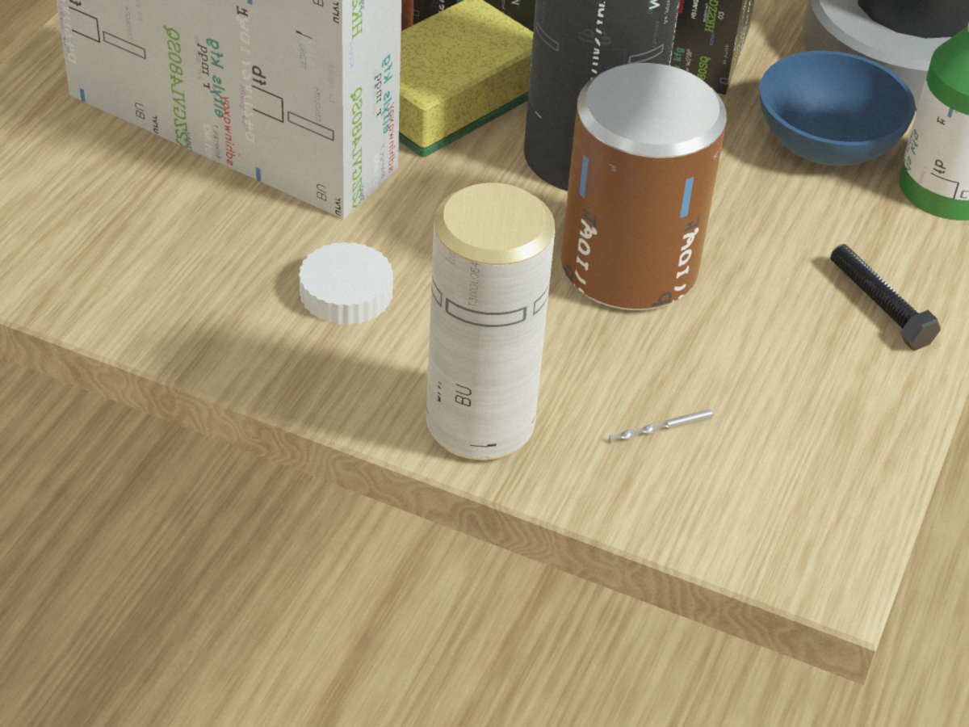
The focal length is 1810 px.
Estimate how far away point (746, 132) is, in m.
1.061
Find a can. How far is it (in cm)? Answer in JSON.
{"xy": [487, 318], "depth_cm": 79.8}
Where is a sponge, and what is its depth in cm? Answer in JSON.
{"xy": [460, 73], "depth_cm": 102.6}
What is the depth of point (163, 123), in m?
1.021
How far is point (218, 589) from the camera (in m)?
1.793
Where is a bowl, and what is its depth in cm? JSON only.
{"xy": [835, 107], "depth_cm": 107.2}
